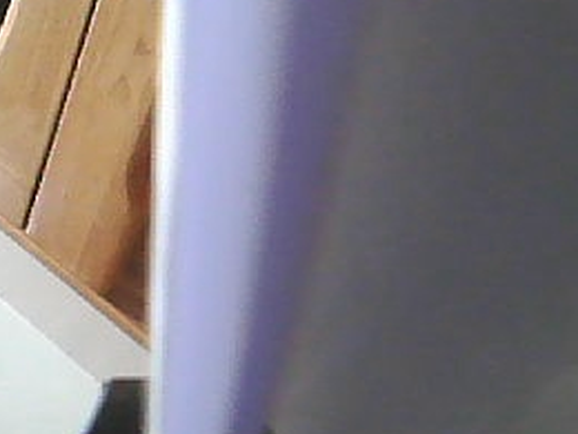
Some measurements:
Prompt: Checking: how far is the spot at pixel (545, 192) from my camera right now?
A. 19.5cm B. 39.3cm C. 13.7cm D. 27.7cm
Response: B. 39.3cm

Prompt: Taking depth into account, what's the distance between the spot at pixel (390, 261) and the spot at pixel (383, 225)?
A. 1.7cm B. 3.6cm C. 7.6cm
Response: A. 1.7cm

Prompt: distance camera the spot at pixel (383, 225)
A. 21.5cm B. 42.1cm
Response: B. 42.1cm

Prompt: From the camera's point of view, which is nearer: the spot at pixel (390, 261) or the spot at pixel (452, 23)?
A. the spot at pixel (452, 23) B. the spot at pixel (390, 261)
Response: A. the spot at pixel (452, 23)

